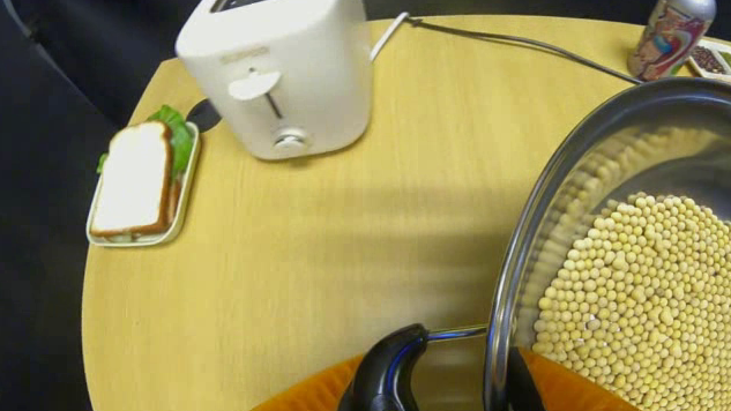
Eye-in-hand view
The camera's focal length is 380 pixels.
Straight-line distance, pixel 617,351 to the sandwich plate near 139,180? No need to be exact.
41 cm
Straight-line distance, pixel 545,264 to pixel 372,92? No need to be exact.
26 cm
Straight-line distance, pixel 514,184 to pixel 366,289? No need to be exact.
15 cm
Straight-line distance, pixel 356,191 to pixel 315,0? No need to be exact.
17 cm
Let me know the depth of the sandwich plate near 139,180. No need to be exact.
31 cm
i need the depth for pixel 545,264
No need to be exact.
16 cm
